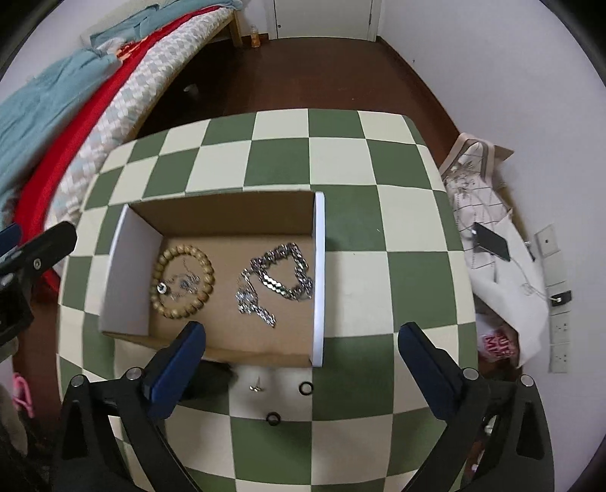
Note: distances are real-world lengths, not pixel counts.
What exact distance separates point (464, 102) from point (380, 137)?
909 mm

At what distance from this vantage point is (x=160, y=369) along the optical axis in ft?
0.218

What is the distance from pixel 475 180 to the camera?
535 millimetres

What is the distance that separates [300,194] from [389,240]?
11.0 centimetres

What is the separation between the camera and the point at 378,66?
1.116 m

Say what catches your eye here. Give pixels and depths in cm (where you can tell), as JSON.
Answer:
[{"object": "chunky silver chain", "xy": [278, 280]}, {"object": "small stud", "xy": [256, 387], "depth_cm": 18.3}, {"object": "cardboard box", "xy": [317, 273], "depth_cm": 14.3}, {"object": "wooden bead bracelet", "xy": [183, 281]}]

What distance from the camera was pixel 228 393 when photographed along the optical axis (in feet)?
0.594

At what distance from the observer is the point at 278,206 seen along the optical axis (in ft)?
0.603

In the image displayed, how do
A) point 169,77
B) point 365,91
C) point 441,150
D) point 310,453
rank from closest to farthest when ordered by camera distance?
point 310,453 → point 169,77 → point 441,150 → point 365,91

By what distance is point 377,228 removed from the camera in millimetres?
230

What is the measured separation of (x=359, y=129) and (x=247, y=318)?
0.275 m

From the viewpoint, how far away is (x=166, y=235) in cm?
22.8

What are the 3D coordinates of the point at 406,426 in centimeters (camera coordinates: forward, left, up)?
(16.3, -10.1, -16.2)

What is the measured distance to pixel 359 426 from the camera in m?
0.167

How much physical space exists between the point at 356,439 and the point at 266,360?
5.02 inches

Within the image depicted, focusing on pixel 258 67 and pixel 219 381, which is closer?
pixel 219 381

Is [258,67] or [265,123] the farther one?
[258,67]

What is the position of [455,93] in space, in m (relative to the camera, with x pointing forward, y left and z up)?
(0.712, -0.725, 0.774)
